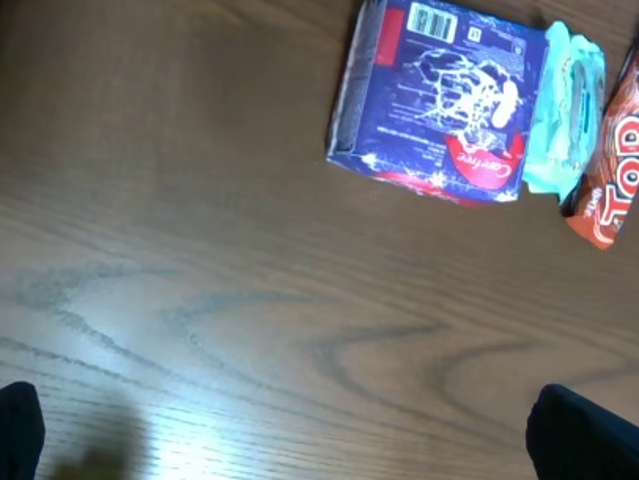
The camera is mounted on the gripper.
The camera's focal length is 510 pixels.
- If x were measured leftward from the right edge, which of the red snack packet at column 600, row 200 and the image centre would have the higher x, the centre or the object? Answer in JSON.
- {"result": "the centre"}
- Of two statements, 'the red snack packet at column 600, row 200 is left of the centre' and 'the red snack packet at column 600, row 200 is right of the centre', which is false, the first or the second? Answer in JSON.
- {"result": "the first"}
